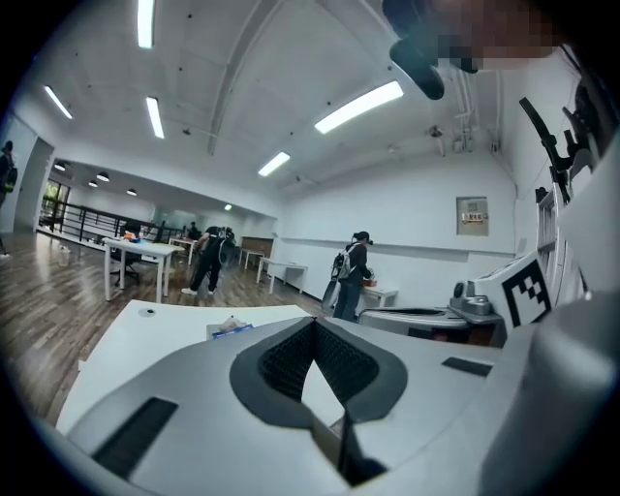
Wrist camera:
Determine the distance from pixel (186, 304) to pixel (401, 183). Report lengths in m.
A string stretched from pixel (186, 304) to pixel (401, 183) would measure 3.8 metres.

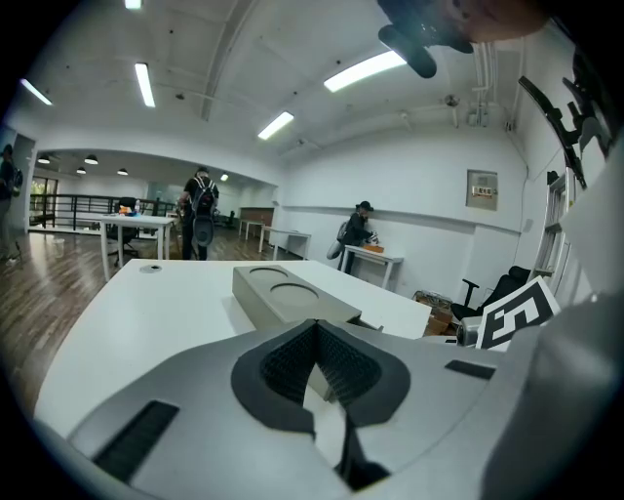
Determine the distance from pixel (230, 232) to pixel (392, 158). Report lengths in m.
A string stretched from pixel (230, 232) to pixel (392, 158) would measure 6.2 metres.

